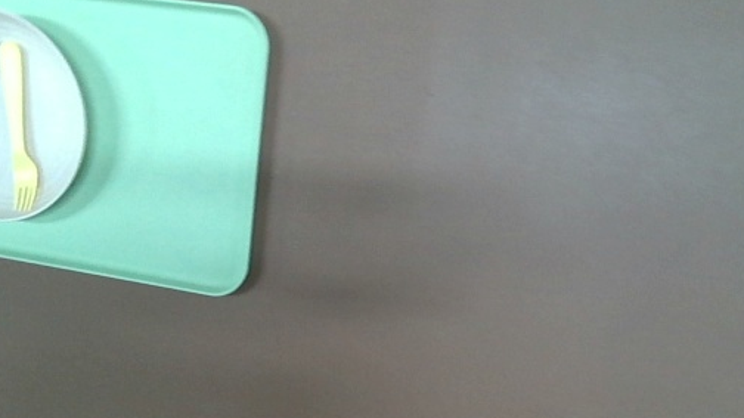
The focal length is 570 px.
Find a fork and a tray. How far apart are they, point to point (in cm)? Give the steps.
Fork: at (11, 55), depth ≈ 53.3 cm
Tray: at (155, 210), depth ≈ 55.0 cm
Gap in the image plane ≈ 19.5 cm
Depth gap = 55.0 - 53.3 = 1.7 cm
Total distance = √(gap in the image plane² + depth gap²) = √(19.5² + 1.7²) = 19.6 cm
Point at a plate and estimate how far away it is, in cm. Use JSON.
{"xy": [50, 87], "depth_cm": 53.8}
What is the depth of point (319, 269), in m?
0.54
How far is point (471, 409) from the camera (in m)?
0.54
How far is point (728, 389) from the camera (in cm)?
49.8
